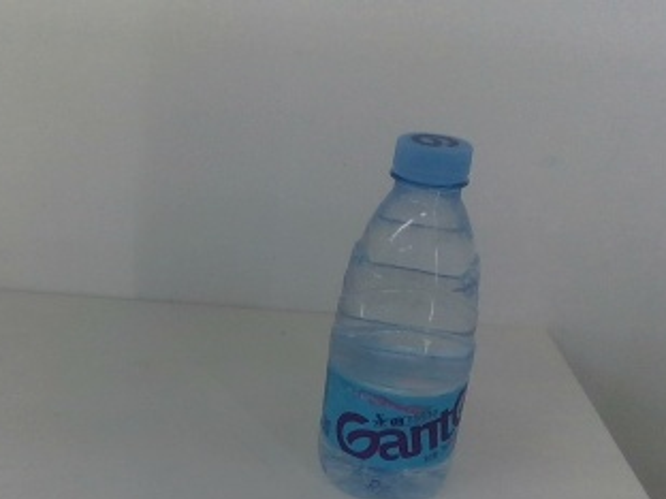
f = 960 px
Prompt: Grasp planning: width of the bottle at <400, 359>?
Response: Approx. 6.0 cm.

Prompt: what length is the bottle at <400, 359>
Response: Approx. 16.1 cm.

